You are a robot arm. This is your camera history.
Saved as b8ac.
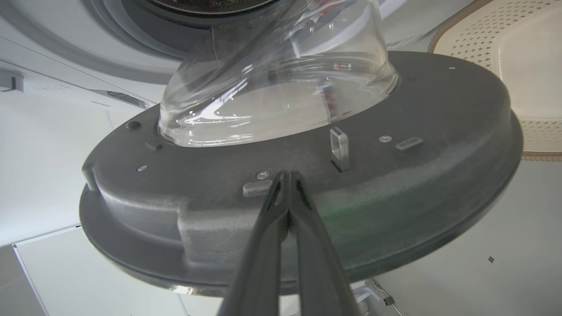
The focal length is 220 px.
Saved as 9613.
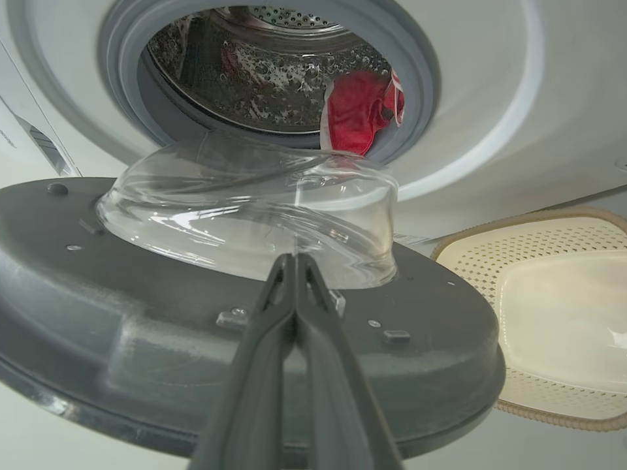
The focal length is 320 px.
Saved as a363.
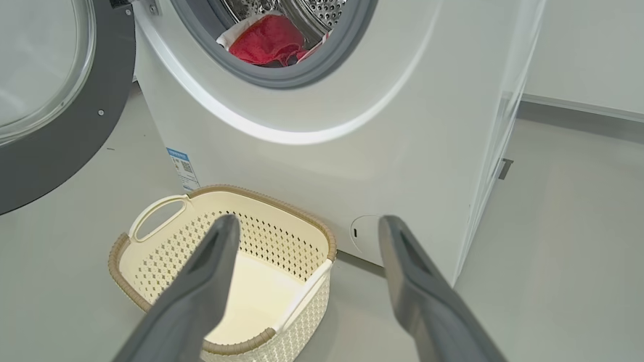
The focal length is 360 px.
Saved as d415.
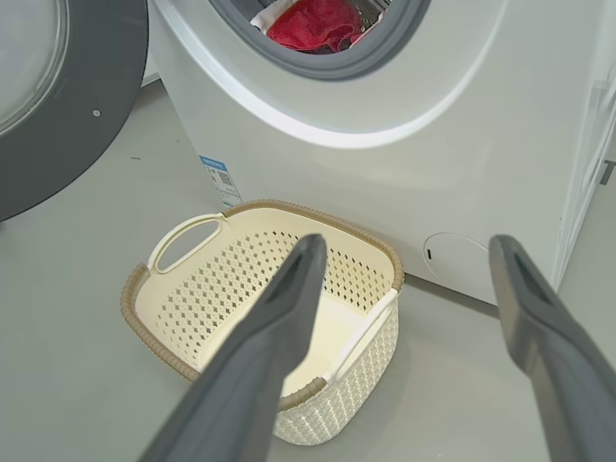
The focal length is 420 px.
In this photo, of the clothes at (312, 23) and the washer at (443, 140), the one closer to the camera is the washer.
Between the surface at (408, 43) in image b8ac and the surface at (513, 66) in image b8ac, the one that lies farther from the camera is the surface at (408, 43) in image b8ac.
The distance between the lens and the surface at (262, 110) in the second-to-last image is 552 mm.
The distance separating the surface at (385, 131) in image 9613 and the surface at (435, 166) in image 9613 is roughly 82 mm.
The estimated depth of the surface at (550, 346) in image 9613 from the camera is 474 mm.
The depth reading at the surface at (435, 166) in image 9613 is 434 mm.
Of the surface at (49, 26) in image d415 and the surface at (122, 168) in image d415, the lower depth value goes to the surface at (49, 26) in image d415.
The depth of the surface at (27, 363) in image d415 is 685 mm.
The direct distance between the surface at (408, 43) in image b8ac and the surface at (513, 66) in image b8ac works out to 207 mm.
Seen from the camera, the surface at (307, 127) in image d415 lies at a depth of 550 mm.
